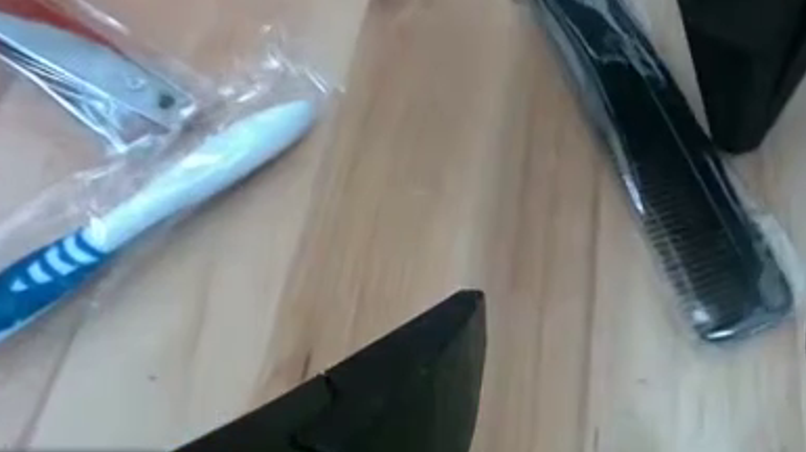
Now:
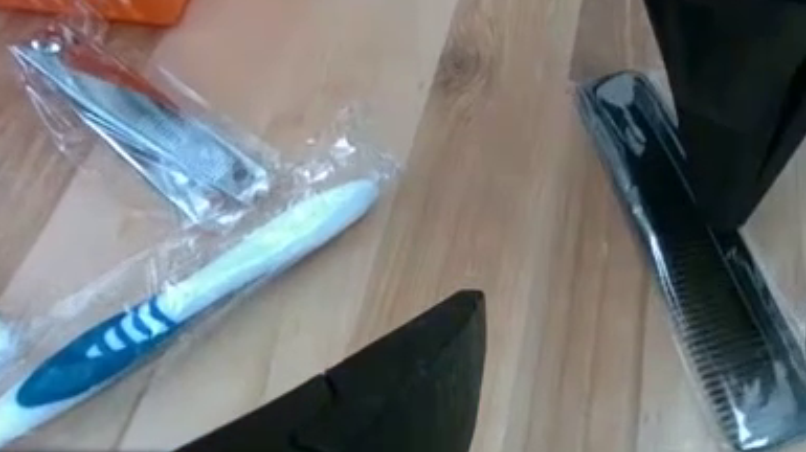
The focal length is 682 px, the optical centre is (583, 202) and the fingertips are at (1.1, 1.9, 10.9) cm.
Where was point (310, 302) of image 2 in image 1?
[247, 226]
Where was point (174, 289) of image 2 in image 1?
[100, 220]
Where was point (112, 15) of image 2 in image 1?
out of view
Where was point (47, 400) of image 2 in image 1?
out of view
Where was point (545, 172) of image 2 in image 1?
[491, 83]
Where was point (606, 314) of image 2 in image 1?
[557, 224]
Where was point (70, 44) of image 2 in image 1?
out of view
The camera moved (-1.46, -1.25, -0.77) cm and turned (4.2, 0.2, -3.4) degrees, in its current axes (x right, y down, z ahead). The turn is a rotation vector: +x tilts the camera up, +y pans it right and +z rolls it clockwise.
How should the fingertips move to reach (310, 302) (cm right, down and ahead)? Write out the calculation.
Same point in image 1: (247, 226)
Lens distortion: small
Corrected for the turn = (247, 226) rotated by (-4.2, -0.2, 3.4) degrees = (240, 256)
Parallax in x = 240 - 310 = -70 px
Pixels from centre = 240 - 583 = -343 px
Depth = (focal length * move right - pixels from centre * move ahead) / parallax = (682 * (-1.46) - (-343) * (-0.77)) / (-70) = (-995.72 - 264.11) / (-70) = -1259.83 / (-70) = 18.0 cm
Right of the camera = (x - centre x) * depth / focal length = (310 - 583) * 18.0 / 682 = -7.2 cm
Down from the camera = (y - centre y) * depth / focal length = (302 - 202) * 18.0 / 682 = 2.6 cm
From the fingertips = (right, down, depth) - fingertips = (-7.2, 2.6, 18.0) - (1.1, 1.9, 10.9) = (-8.3, 0.7, 7.1) cm
Is that point where the fingertips would close? no
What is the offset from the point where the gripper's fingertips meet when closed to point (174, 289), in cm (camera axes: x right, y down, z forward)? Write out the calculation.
Same point in image 1: (100, 220)
Lens distortion: small
Corrected for the turn = (100, 220) rotated by (-4.2, -0.2, 3.4) degrees = (93, 241)
Parallax in x = 93 - 174 = -81 px
Pixels from centre = 93 - 583 = -490 px
Depth = (focal length * move right - pixels from centre * move ahead) / parallax = (682 * (-1.46) - (-490) * (-0.77)) / (-81) = (-995.72 - 377.3) / (-81) = -1373.02 / (-81) = 17.0 cm
Right of the camera = (x - centre x) * depth / focal length = (174 - 583) * 17.0 / 682 = -10.2 cm
Down from the camera = (y - centre y) * depth / focal length = (289 - 202) * 17.0 / 682 = 2.2 cm
From the fingertips = (right, down, depth) - fingertips = (-10.2, 2.2, 17.0) - (1.1, 1.9, 10.9) = (-11.3, 0.3, 6.1) cm
Is that point where the fingertips would close? no
